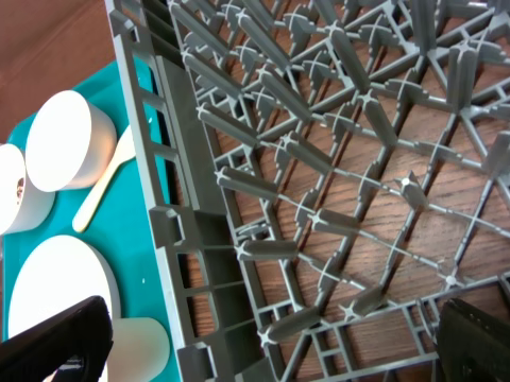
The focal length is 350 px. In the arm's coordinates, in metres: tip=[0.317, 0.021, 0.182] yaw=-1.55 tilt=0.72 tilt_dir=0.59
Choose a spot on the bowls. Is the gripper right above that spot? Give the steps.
Bowls: at (70, 138)
Going straight down, the gripper lands at: (378, 271)
Error right in the image ≈ -0.325 m
Error up in the image ≈ 0.137 m
Image right, in the arm's axes = (cos(yaw), sin(yaw)) = (cos(-1.55), sin(-1.55)) = (0.021, -1.000)
Image up, in the arm's axes = (-sin(yaw), cos(yaw)) = (1.000, 0.021)
Move = error right × image right + error up × image up = -0.325 × (0.021, -1.000) + 0.137 × (1.000, 0.021) = (0.130, 0.328) m
Target = tip + move = (0.317, 0.021) + (0.130, 0.328) = (0.447, 0.349) m
Length of the move = √(0.130² + 0.328²) = 0.353 m
Lined up (within 0.02 m)? 0.353 ≥ 0.02, so no
